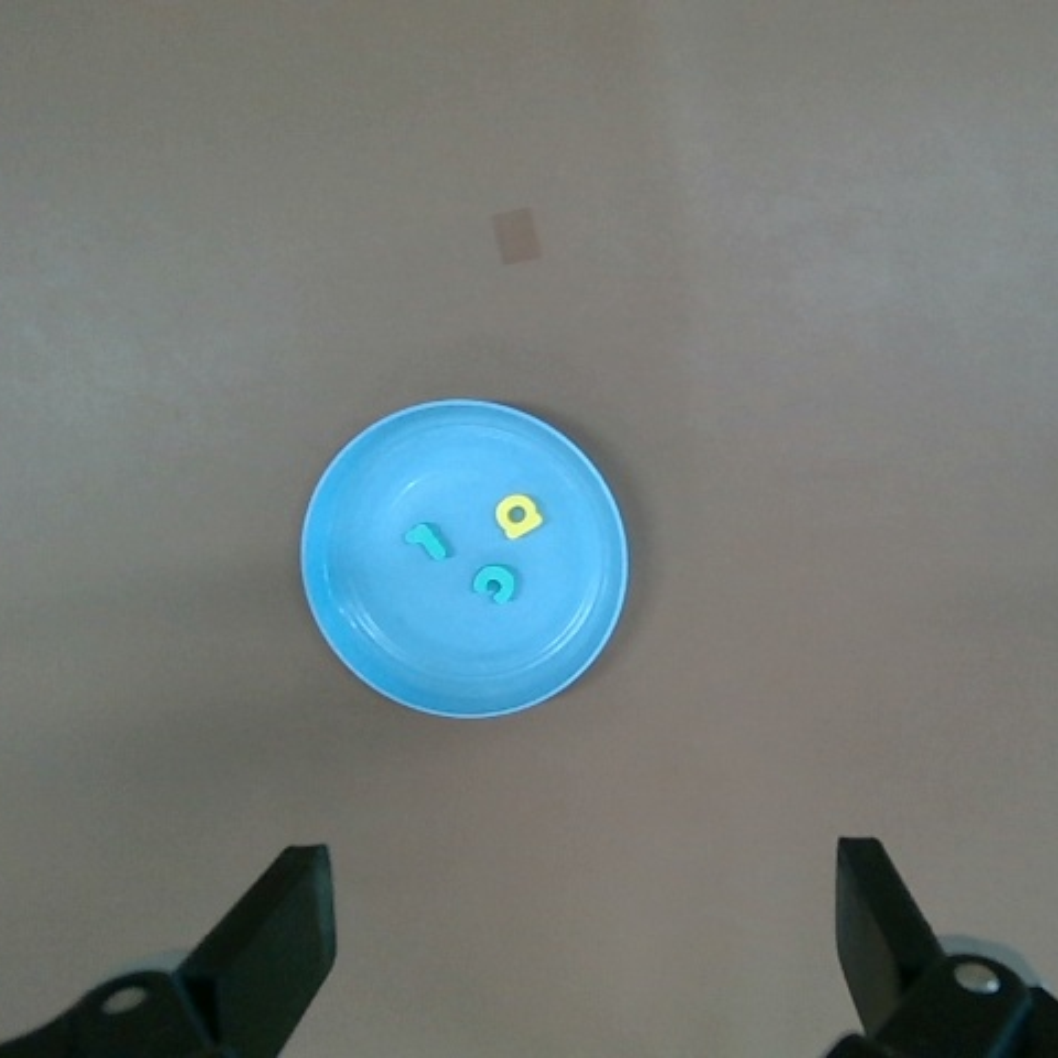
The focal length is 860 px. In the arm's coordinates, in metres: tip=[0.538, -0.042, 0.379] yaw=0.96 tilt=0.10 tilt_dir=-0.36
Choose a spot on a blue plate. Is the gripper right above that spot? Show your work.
Blue plate: pixel (463, 530)
Spot straight below the gripper: (611, 529)
Offset right in the picture ≈ -0.093 m
Offset up in the picture ≈ 0.000 m
Picture right, in the arm's axes = (cos(yaw), sin(yaw)) = (cos(0.96), sin(0.96)) = (0.574, 0.819)
Picture up, in the arm's axes = (-sin(yaw), cos(yaw)) = (-0.819, 0.574)
Move = offset right × picture right + offset up × picture up = -0.093 × (0.574, 0.819) + 0.000 × (-0.819, 0.574) = (-0.053, -0.076) m
Target = tip + move = (0.538, -0.042) + (-0.053, -0.076) = (0.485, -0.118) m
Length of the move = √((-0.053)² + (-0.076)²) = 0.093 m
Lined up (within 0.02 m)? 0.093 ≥ 0.02, so no
